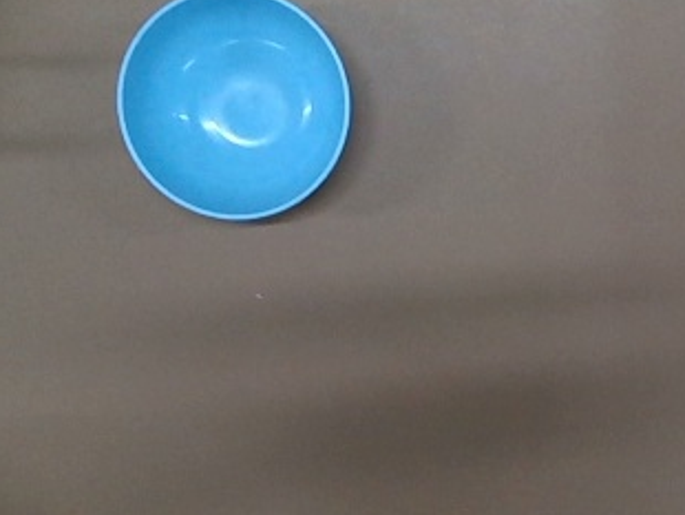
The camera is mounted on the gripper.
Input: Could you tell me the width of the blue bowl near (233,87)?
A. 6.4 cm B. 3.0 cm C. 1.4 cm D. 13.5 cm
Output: D. 13.5 cm
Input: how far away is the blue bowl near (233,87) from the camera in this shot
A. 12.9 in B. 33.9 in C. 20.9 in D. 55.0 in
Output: C. 20.9 in
